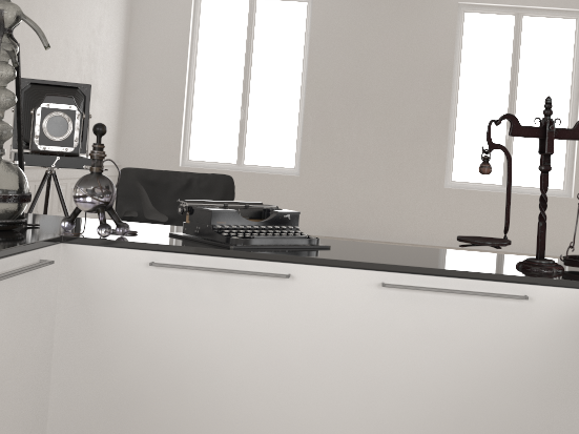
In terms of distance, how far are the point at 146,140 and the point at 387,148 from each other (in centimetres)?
347

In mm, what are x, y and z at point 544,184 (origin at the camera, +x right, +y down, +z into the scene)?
(713, -92, 2586)

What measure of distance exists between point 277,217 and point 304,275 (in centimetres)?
35

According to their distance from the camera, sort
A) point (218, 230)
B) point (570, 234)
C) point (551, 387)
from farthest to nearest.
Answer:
point (570, 234), point (218, 230), point (551, 387)

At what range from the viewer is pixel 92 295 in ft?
8.25

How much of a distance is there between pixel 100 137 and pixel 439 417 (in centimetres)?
118

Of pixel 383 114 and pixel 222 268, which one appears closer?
pixel 222 268

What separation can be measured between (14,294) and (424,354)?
1038 mm

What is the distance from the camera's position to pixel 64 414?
2.54 meters

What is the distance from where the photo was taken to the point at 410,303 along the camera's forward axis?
243 cm

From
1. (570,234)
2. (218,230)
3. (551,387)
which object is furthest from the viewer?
(570,234)

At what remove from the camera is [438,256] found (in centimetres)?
272

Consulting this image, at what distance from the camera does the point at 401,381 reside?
2450mm

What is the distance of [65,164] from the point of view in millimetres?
6059

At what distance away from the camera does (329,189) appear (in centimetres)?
1322

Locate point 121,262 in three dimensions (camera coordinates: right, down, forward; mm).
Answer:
(-449, 119, 2502)

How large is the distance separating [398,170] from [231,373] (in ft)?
35.5

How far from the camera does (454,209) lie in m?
13.1

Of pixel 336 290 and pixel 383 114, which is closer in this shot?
pixel 336 290

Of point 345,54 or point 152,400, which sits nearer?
point 152,400

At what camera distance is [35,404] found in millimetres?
2439

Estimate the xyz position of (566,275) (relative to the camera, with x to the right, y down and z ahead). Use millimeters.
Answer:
(740, 156, 2488)

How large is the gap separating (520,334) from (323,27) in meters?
11.1
